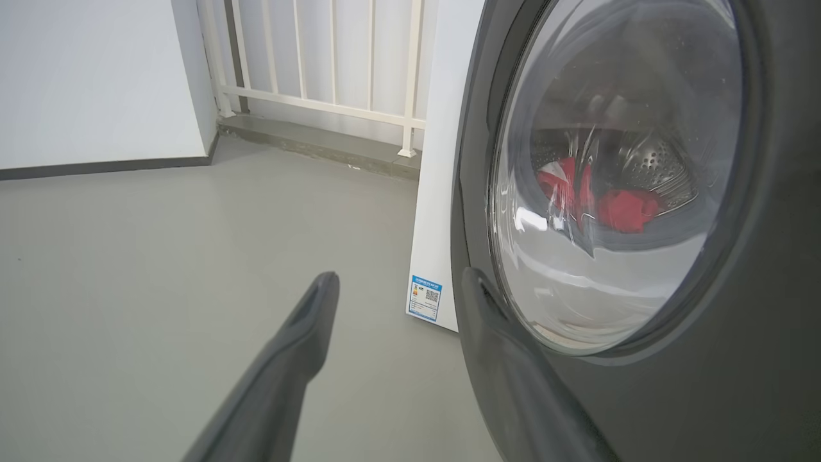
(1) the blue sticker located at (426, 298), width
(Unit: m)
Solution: 0.062
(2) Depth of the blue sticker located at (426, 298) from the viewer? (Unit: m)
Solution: 0.612
